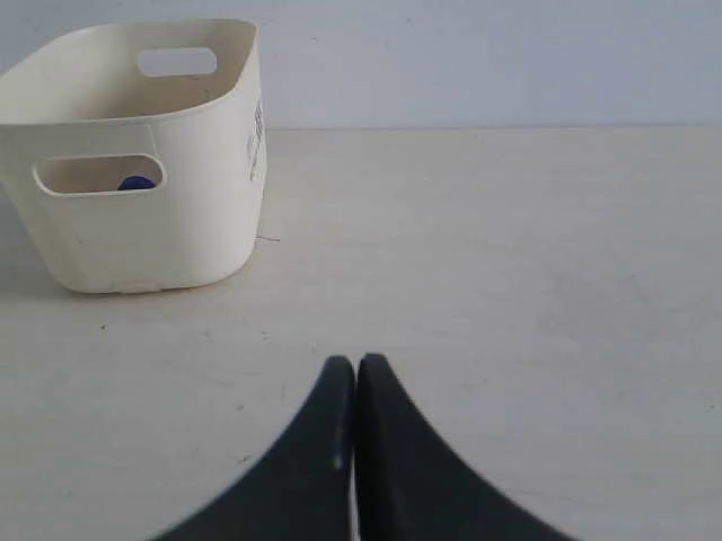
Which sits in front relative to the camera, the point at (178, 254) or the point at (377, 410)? The point at (377, 410) sits closer.
